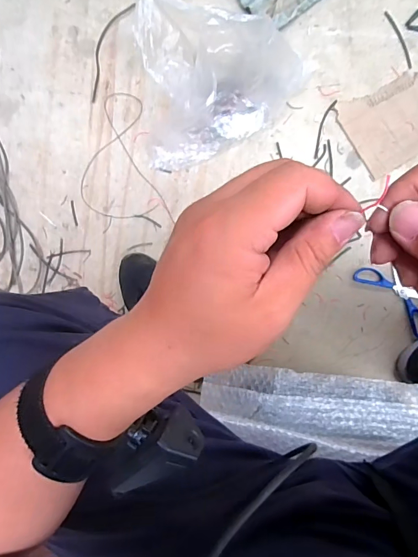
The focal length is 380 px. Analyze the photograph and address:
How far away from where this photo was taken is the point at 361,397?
1.697 feet

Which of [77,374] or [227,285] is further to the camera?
[77,374]

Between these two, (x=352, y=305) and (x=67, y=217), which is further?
(x=67, y=217)

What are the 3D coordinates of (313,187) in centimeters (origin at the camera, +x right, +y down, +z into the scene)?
(4.5, -3.9, 16.0)

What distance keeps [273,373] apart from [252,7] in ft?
2.178

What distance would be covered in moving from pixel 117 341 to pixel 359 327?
0.629 metres

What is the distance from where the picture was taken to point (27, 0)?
2.577 feet

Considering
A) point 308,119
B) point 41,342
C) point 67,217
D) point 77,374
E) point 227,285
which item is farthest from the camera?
point 67,217

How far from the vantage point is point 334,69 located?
0.711 meters

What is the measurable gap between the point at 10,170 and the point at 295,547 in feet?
2.705

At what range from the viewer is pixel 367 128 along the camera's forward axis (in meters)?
0.708

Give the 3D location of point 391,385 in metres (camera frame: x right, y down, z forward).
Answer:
(0.264, 0.155, 0.532)

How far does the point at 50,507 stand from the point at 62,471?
0.194 feet

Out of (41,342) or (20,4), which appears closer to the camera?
(41,342)

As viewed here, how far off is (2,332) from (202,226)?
20.3 centimetres

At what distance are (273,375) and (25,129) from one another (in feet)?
2.282

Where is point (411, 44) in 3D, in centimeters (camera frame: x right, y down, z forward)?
(37.7, -43.5, 69.4)

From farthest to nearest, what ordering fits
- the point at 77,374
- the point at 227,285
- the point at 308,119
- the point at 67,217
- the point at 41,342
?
the point at 67,217 → the point at 308,119 → the point at 41,342 → the point at 77,374 → the point at 227,285

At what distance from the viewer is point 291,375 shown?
0.516 meters

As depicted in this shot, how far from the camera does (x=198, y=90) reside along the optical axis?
22.10 inches

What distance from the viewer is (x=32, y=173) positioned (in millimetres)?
797

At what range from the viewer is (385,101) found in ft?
2.290

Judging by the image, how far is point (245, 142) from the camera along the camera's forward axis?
2.388 ft
